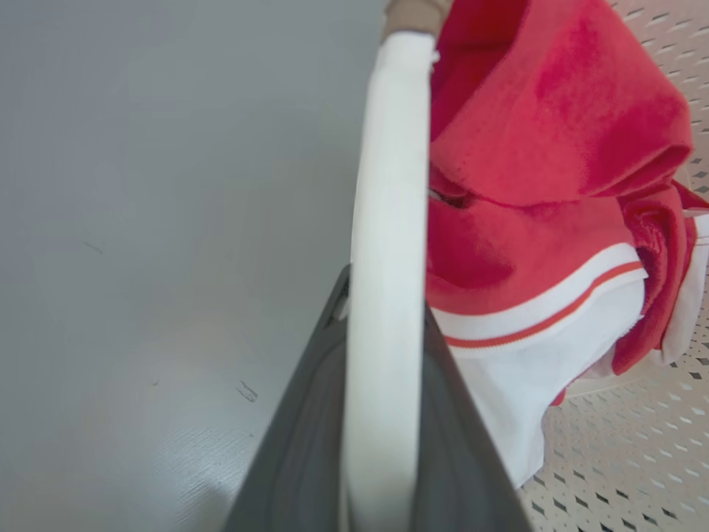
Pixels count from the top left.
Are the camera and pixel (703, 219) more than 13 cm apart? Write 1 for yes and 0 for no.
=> 1
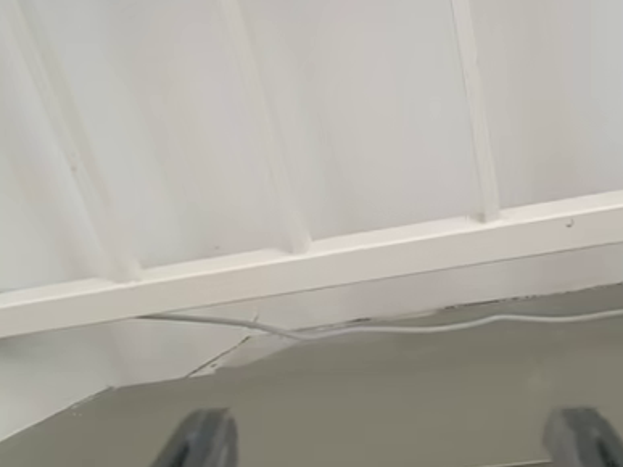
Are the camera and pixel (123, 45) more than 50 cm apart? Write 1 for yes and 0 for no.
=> 1
